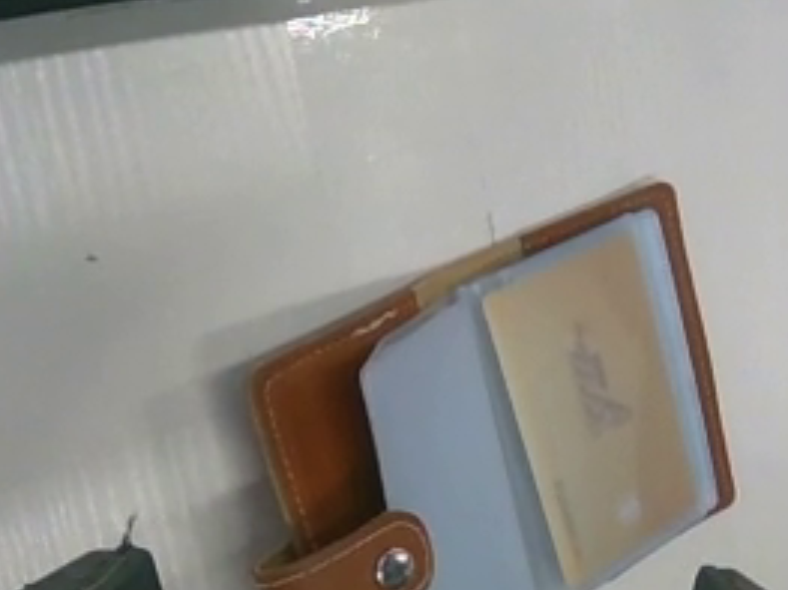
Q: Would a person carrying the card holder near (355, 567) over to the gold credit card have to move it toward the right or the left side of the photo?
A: right
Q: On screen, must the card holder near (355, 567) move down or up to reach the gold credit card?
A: up
